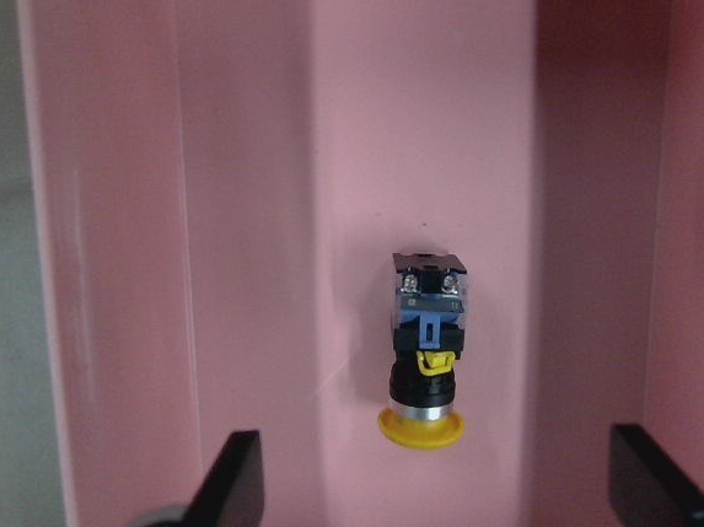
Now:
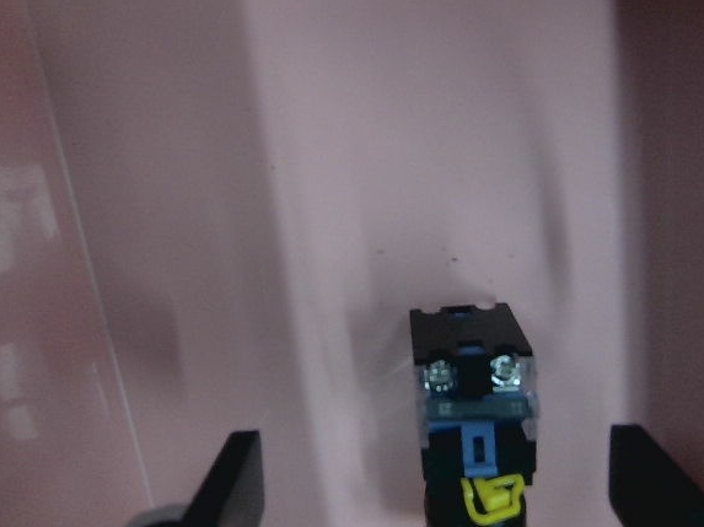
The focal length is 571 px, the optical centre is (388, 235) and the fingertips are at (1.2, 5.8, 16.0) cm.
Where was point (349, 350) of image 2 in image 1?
[350, 279]
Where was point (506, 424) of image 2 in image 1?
[447, 316]
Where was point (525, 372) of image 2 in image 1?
[461, 285]
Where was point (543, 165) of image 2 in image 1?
[484, 169]
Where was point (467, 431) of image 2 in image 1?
[423, 319]
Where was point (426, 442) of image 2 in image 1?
[398, 325]
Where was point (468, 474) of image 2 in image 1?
[421, 347]
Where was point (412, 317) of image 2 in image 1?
[394, 256]
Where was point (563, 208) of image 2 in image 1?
[495, 197]
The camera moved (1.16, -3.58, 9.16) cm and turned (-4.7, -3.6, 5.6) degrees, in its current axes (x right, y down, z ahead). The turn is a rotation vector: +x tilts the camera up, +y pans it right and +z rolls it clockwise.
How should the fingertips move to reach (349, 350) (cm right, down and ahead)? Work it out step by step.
Same point in image 1: (350, 279)
Lens distortion: small
With the camera's turn undone = (350, 279) rotated by (4.7, 3.6, -5.6) degrees = (388, 234)
Shift in y = 234 − 350 = -116 px
Pixels from centre = 234 − 235 = -1 px
Depth = (focal length × move down − pixels from centre × move ahead) ÷ shift = (571 × (-3.58) − (-1) × 9.16) ÷ (-116) = (-2044.18 − (-9.16)) ÷ (-116) = -2035.02 ÷ (-116) = 17.5 cm
Right of the camera = (x − centre x) × depth ÷ focal length = (349 − 388) × 17.5 ÷ 571 = -1.2 cm
Down from the camera = (y − centre y) × depth ÷ focal length = (350 − 235) × 17.5 ÷ 571 = 3.5 cm
From the fingertips = (right, down, depth) − fingertips = (-1.2, 3.5, 17.5) − (1.2, 5.8, 16.0) = (-2.4, -2.3, 1.5) cm
Would the fingertips close on that exact spot? no
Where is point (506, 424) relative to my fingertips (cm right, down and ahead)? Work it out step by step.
Same point in image 1: (447, 316)
Lens distortion: small
With the camera's turn undone = (447, 316) rotated by (4.7, 3.6, -5.6) degrees = (488, 261)
Shift in y = 261 − 424 = -163 px
Pixels from centre = 261 − 235 = 26 px
Depth = (focal length × move down − pixels from centre × move ahead) ÷ shift = (571 × (-3.58) − 26 × 9.16) ÷ (-163) = (-2044.18 − 238.16) ÷ (-163) = -2282.34 ÷ (-163) = 14.0 cm
Right of the camera = (x − centre x) × depth ÷ focal length = (506 − 388) × 14.0 ÷ 571 = 2.9 cm
Down from the camera = (y − centre y) × depth ÷ focal length = (424 − 235) × 14.0 ÷ 571 = 4.6 cm
From the fingertips = (right, down, depth) − fingertips = (2.9, 4.6, 14.0) − (1.2, 5.8, 16.0) = (1.7, -1.2, -2.0) cm
Would the fingertips close on that exact spot? maybe
